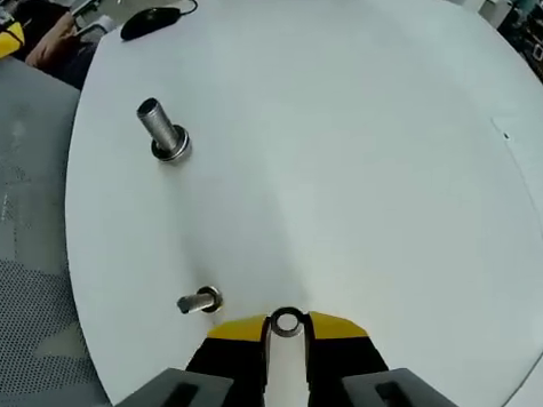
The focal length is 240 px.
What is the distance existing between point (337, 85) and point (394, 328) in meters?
0.252

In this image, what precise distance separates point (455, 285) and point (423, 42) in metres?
0.390

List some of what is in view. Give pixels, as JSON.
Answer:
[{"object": "washer", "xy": [286, 322]}]

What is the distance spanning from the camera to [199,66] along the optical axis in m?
0.256

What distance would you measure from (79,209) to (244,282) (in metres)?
0.195

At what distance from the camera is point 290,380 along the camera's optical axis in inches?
6.01

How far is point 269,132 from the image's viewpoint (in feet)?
0.723

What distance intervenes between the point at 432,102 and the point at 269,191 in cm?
24.3

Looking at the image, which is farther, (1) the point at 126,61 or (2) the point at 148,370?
(1) the point at 126,61

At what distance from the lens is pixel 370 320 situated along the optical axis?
0.166m

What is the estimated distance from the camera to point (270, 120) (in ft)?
0.738

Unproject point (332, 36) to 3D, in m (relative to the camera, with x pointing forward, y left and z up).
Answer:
(0.277, -0.084, 0.240)

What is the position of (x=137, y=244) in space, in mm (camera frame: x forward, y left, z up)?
(188, 118, -35)

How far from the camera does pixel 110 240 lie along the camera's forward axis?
18.9 centimetres

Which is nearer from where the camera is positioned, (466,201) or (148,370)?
(148,370)

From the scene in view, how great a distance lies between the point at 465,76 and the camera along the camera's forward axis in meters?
0.267

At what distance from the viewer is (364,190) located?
201 mm

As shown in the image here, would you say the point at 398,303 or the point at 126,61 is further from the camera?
the point at 126,61
